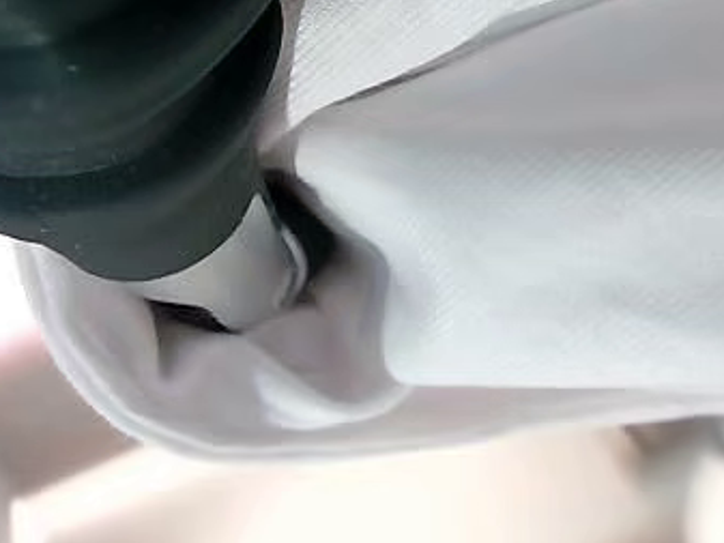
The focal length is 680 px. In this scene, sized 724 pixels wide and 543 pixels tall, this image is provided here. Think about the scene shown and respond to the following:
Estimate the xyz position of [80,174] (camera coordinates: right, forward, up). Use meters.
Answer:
(-0.030, 0.072, 0.010)

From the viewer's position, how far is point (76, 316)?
0.093m

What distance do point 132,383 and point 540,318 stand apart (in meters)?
0.060

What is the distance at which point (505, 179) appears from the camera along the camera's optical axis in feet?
0.265

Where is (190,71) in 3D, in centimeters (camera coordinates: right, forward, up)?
(-1.8, 7.1, 2.1)

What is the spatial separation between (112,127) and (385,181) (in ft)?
0.110

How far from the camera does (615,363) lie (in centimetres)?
9.3

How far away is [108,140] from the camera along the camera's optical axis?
7.2cm

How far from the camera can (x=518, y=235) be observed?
0.274 ft

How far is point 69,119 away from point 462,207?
0.150ft

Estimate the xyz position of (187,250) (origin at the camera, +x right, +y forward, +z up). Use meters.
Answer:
(-0.020, 0.079, 0.003)

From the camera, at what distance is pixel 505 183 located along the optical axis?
0.081m

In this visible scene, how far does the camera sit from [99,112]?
2.67 inches

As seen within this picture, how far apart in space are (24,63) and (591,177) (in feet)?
0.199

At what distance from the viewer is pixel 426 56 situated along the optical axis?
0.260ft

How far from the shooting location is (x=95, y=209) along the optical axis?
70mm
